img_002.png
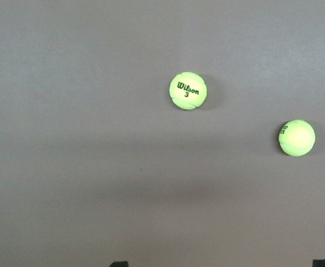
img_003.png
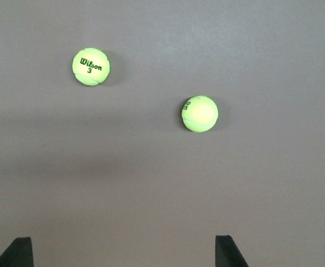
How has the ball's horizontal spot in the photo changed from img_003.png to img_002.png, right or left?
right
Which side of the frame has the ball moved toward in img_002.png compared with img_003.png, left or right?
right
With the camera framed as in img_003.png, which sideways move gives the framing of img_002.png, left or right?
left
